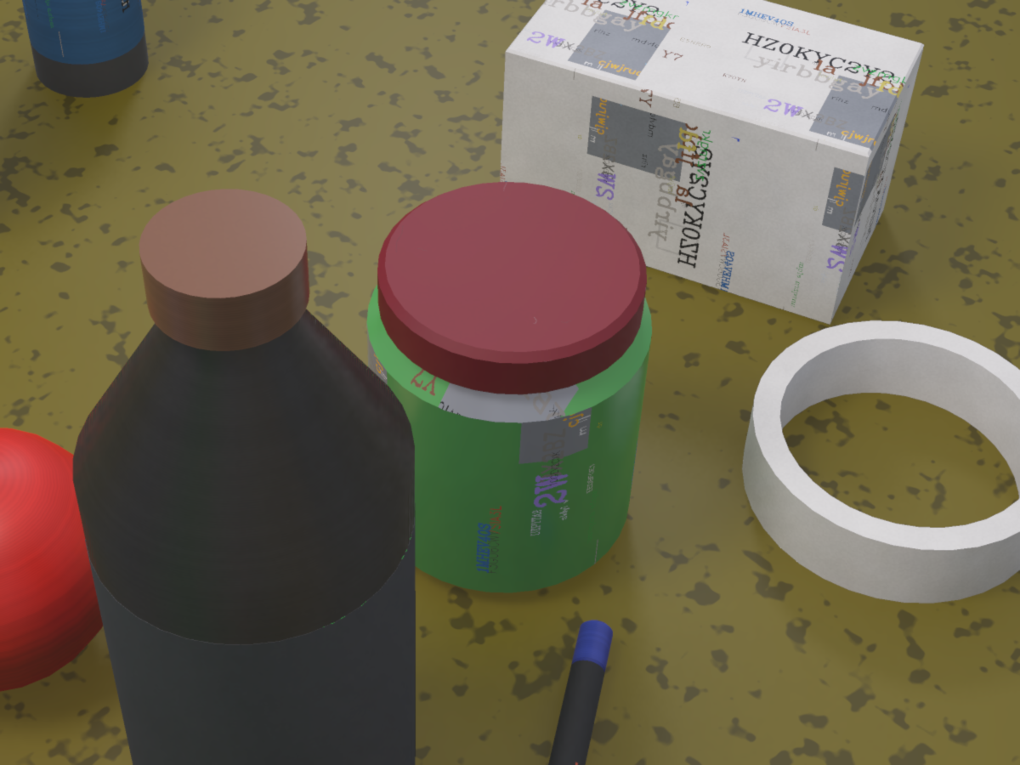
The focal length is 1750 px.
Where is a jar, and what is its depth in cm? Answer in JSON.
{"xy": [514, 378], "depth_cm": 43.3}
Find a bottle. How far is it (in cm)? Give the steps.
Location: (250, 511)
Edge pixels: (73, 476), (414, 476)
Span in the image = 414 - 73 = 341 px
Physical span ≈ 6.8 cm
Distance = focal length × physical span / span in the image = 1750 × 6.8 / 341 = 34.9 cm
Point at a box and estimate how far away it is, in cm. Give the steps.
Location: (716, 135)
Edge pixels: (504, 83), (888, 187)
Span in the image = √((888 - 504)² + (187 - 83)²) = 398 px
Physical span ≈ 13.6 cm
Distance = focal length × physical span / span in the image = 1750 × 13.6 / 398 = 59.8 cm
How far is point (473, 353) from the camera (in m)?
0.430
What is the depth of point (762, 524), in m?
0.517
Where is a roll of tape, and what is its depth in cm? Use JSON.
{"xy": [854, 535], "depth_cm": 48.7}
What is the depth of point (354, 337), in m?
0.567
